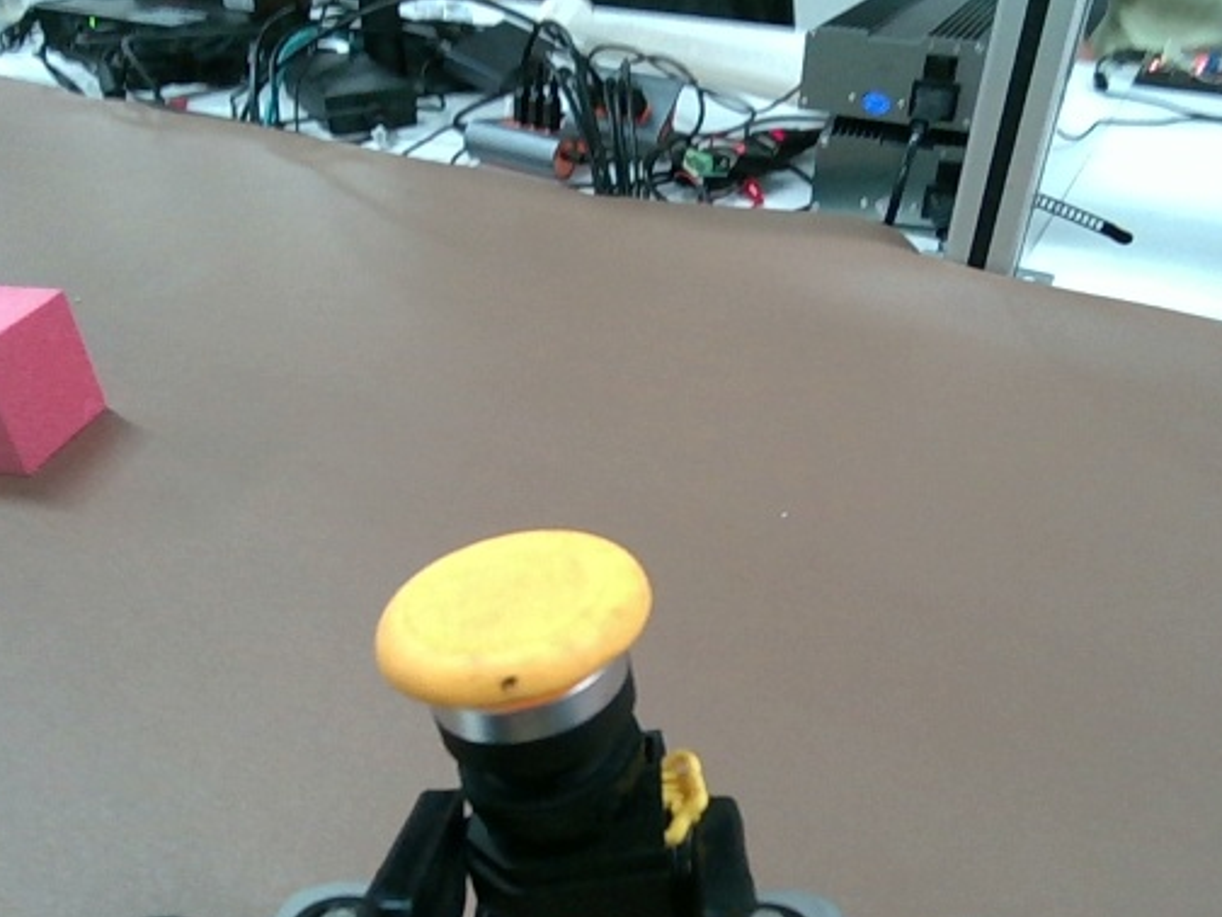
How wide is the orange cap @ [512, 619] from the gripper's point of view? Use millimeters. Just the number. 38
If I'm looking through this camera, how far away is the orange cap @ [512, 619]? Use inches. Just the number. 5.0
